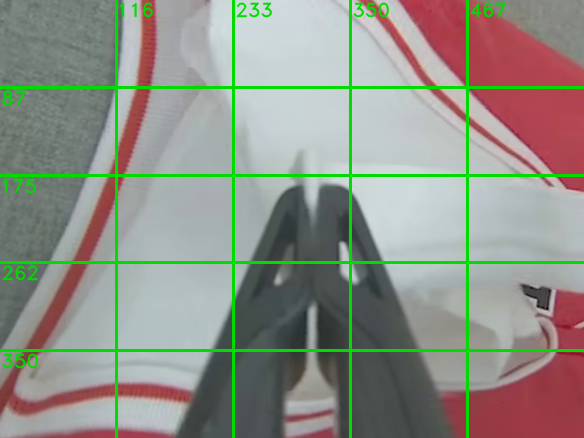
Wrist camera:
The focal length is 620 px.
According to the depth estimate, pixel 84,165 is 132 millimeters from the camera.
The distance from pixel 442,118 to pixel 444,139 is 6 millimeters.
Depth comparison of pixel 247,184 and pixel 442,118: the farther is pixel 442,118.
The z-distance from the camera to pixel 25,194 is 126 millimeters.
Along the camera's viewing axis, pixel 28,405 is 127 millimeters out.
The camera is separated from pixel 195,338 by 140 millimeters.
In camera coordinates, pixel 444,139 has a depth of 169 millimeters.
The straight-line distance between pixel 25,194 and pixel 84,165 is 13 millimeters.
